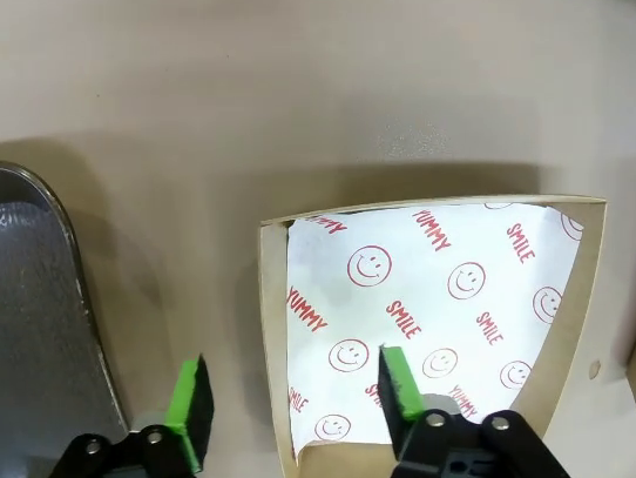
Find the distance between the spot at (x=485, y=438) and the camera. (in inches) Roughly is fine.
4

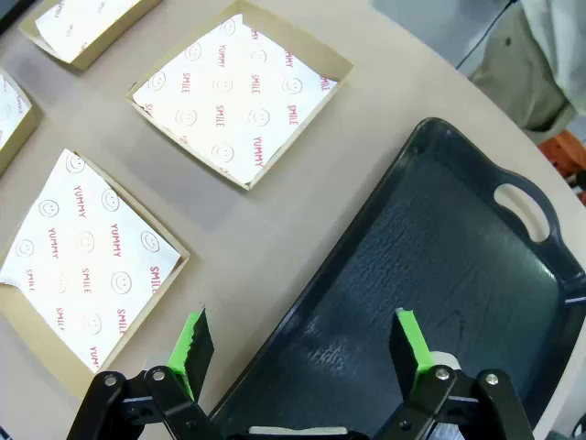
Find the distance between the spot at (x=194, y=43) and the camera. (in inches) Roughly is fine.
10

